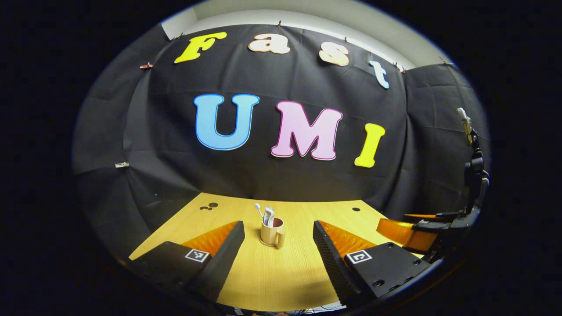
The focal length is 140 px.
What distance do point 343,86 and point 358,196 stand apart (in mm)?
810

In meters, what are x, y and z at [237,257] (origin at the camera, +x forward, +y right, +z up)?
(0.335, -0.141, -0.355)

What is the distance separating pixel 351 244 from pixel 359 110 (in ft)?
2.756

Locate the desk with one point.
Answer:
(281, 272)

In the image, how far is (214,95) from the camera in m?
0.591

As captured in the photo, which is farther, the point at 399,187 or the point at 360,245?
the point at 399,187

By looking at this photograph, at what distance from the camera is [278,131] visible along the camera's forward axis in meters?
0.681

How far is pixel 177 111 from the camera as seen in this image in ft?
1.879

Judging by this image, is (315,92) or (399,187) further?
(399,187)

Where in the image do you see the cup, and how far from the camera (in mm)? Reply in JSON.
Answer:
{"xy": [272, 232], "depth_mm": 414}

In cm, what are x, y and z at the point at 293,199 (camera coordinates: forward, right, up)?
(79.3, 7.0, -25.3)

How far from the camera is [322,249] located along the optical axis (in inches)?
3.99

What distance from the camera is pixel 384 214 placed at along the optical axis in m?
0.857

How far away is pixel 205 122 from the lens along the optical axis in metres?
0.615

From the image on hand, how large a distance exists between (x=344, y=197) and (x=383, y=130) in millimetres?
575

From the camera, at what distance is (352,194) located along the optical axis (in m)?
0.827

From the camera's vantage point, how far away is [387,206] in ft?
2.787

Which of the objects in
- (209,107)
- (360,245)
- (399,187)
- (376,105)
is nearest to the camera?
(360,245)

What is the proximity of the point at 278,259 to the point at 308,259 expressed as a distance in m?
0.102
